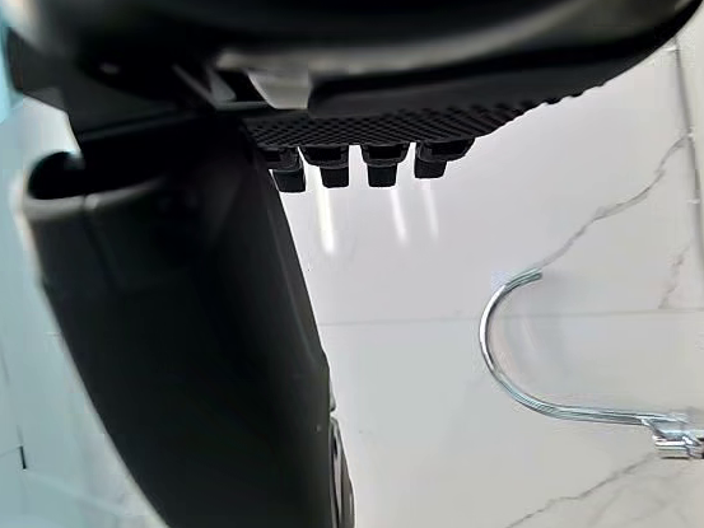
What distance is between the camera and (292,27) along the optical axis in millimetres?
54

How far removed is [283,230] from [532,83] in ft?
0.159

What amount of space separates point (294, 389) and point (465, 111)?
0.060 m

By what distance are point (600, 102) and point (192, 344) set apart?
2.297 feet

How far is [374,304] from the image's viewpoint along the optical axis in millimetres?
785

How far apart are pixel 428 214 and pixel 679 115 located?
384 millimetres

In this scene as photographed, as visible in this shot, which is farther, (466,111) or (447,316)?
(447,316)

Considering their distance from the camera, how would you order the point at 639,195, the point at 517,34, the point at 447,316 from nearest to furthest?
the point at 517,34 < the point at 639,195 < the point at 447,316

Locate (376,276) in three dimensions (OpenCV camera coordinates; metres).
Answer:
(0.048, 0.025, 0.778)

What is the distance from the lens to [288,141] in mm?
87

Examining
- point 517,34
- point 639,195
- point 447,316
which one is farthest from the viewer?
point 447,316

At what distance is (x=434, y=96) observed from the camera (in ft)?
0.224

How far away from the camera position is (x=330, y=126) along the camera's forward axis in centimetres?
8.2

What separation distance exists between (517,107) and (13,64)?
3.11 inches

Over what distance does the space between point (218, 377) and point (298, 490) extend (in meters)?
0.028

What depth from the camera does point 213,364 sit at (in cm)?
5.5

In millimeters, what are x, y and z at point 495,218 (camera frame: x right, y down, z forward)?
(243, -78, 651)

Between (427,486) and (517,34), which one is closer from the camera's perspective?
(517,34)

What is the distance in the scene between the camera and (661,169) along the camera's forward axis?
547mm

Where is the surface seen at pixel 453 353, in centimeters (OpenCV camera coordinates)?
(18.4, 16.2, 70.5)

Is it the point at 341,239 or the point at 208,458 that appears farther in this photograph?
the point at 341,239

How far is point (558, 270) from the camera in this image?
0.610 m

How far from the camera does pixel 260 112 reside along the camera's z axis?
2.73 inches
